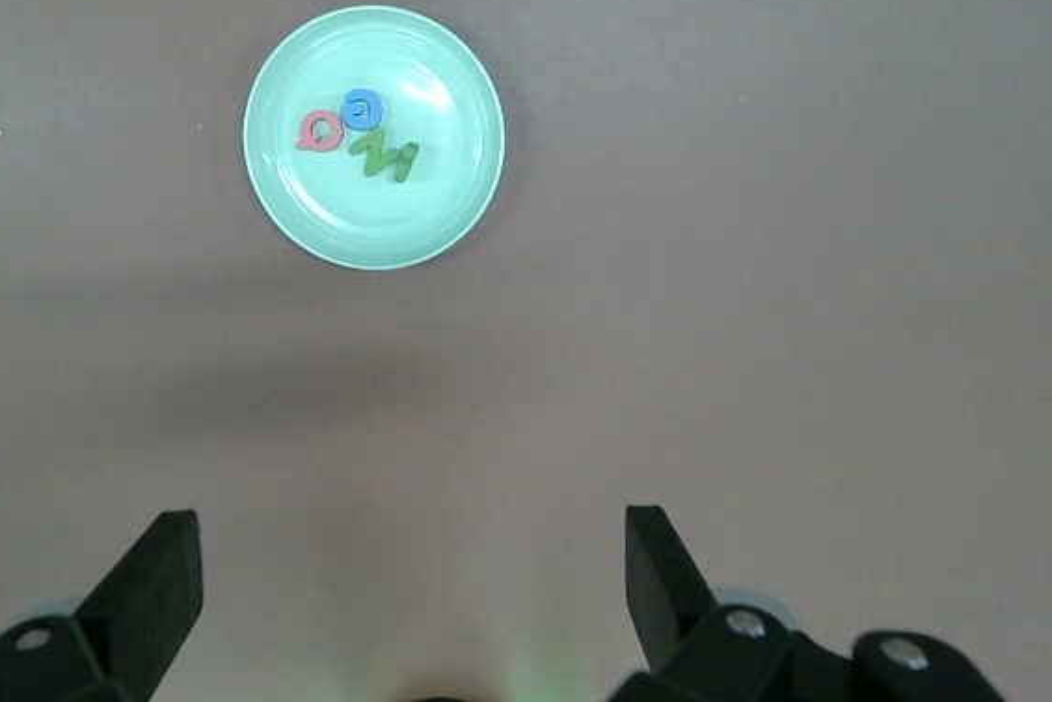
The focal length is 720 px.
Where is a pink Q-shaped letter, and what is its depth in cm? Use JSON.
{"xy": [310, 138], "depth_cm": 56.3}
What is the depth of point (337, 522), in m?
0.620
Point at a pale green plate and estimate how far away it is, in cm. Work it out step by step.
Position in the image: (371, 213)
Edge pixels: (374, 6), (374, 269)
Size in pixels = 269 - 6 = 263 px
Real size: about 19.9 cm
Depth = focal length * real size / size in pixels = 720 * 19.9 / 263 = 54.5 cm
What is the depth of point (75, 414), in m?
0.609
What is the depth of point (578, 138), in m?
0.565
